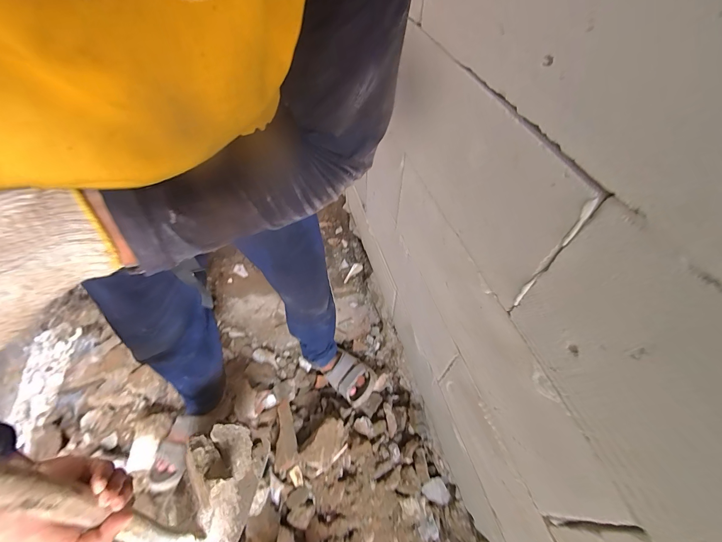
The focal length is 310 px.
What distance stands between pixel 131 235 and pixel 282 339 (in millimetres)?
948

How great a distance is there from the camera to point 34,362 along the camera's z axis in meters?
1.081

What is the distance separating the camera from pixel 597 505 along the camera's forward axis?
33.3 cm

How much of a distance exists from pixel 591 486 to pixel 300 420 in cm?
73.1

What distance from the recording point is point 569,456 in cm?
35.8

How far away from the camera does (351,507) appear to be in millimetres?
801

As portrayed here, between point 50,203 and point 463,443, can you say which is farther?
point 463,443

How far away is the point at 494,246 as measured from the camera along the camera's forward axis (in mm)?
397

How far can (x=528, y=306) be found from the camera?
14.22 inches

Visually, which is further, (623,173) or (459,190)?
(459,190)

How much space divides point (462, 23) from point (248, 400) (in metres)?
1.038

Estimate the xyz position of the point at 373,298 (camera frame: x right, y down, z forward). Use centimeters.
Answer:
(4.7, 10.2, 114.5)

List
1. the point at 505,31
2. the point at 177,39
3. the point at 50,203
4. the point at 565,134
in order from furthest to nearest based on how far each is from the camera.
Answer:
the point at 505,31 → the point at 565,134 → the point at 50,203 → the point at 177,39

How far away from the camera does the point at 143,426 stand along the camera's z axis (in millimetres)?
853

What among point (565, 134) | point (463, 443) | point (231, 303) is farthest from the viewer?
point (231, 303)

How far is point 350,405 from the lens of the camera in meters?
0.917

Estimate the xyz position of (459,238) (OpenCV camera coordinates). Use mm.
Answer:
(148, -48, 469)

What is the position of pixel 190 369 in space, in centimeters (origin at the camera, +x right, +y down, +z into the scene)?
(-41.0, 23.9, 75.4)

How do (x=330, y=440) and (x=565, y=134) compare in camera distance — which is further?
(x=330, y=440)

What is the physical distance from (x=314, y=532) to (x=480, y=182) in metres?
0.894

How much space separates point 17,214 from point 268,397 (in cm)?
91.6

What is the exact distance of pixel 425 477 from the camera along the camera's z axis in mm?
820

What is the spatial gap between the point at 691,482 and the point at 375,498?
0.736m
